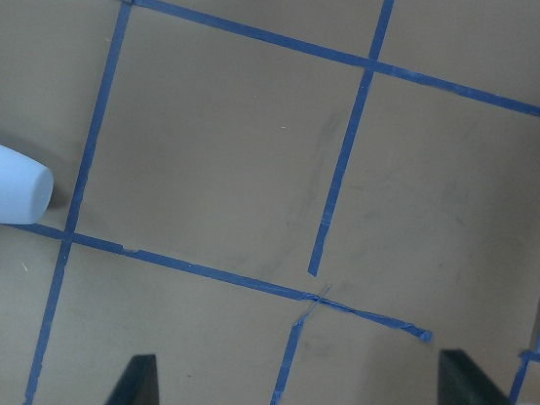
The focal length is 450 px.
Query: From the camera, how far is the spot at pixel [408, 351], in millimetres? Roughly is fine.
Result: 465 mm
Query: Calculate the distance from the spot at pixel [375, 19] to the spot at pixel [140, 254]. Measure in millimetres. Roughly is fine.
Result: 324 mm
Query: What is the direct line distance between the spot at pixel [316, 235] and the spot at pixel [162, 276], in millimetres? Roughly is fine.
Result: 159 mm
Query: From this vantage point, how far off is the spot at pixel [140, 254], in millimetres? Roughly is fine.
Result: 448 mm
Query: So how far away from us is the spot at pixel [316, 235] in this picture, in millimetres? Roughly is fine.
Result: 452 mm
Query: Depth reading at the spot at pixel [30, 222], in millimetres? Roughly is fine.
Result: 402 mm
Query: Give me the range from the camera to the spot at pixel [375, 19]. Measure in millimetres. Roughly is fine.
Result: 436 mm
